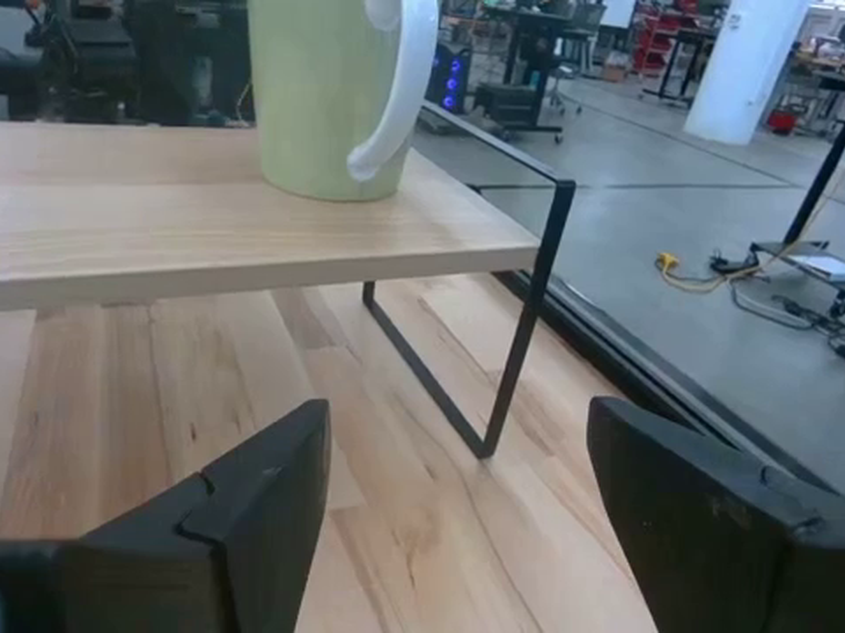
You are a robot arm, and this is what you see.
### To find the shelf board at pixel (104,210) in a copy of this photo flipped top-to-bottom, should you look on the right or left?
left

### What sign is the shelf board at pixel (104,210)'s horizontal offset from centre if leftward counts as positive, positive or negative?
positive

